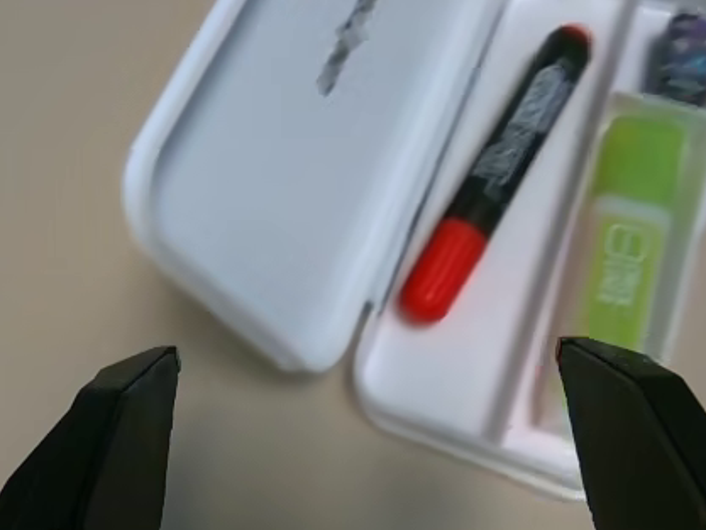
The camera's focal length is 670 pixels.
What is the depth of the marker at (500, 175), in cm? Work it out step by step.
Real span ≈ 1.6 cm
Endpoints: (476, 162), (518, 186)
Apparent span = √((518 - 476)² + (186 - 162)²) = 48 px
Distance = focal length · real span / apparent span = 670 · 1.6 / 48 = 22.3 cm
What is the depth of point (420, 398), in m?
0.199
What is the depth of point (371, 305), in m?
0.203
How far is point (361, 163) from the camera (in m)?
0.201
